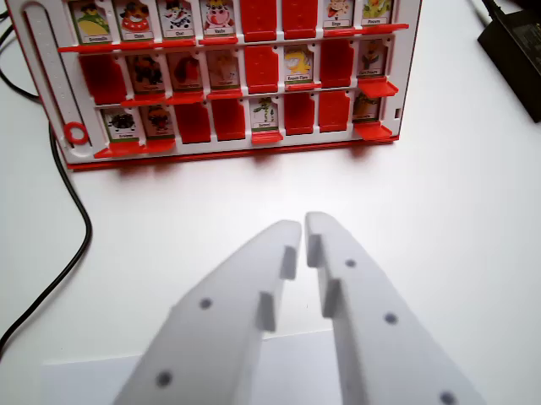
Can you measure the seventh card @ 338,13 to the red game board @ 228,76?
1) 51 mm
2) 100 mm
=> 2)
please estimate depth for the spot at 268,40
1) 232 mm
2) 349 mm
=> 1)
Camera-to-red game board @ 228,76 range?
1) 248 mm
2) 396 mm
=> 1)
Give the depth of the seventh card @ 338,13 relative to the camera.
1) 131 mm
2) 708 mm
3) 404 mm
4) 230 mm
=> 4)
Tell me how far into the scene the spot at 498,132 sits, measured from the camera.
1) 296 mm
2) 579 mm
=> 1)
